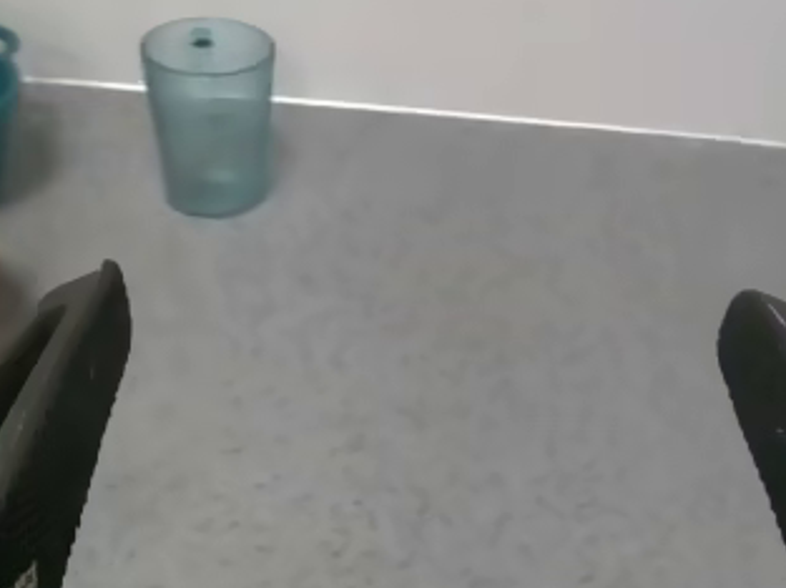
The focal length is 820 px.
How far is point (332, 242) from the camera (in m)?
0.55
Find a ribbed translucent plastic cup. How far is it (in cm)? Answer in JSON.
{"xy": [204, 54], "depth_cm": 54.9}
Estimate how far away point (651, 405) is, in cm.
45.6
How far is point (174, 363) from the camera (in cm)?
45.7
